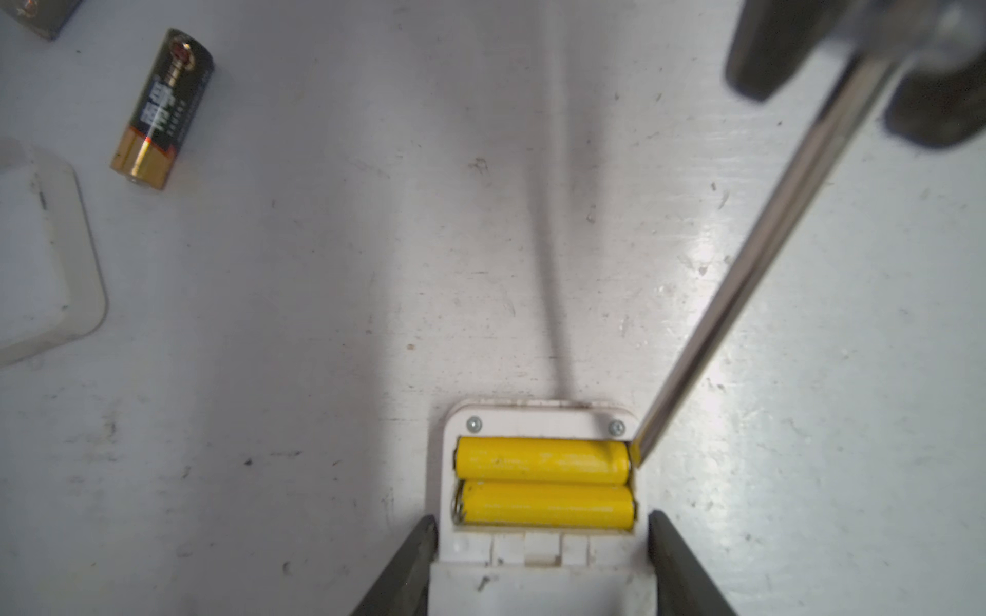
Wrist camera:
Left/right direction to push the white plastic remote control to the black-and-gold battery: left.
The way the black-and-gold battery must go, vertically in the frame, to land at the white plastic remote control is down.
